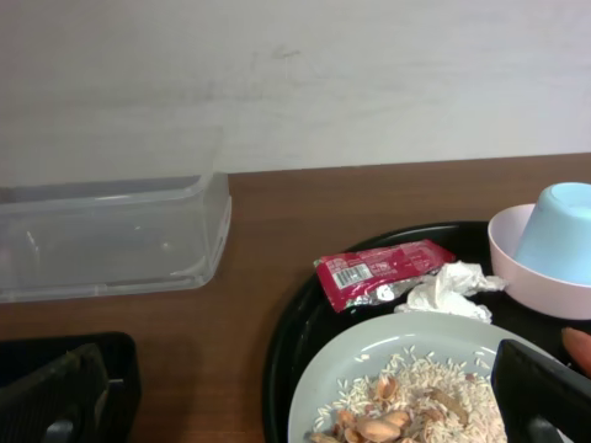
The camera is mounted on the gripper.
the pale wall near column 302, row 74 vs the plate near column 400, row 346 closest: the plate
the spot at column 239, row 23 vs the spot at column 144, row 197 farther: the spot at column 239, row 23
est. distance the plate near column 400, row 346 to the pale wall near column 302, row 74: 40cm
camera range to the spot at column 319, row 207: 52cm
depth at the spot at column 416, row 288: 34cm
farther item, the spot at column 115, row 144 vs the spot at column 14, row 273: the spot at column 115, row 144
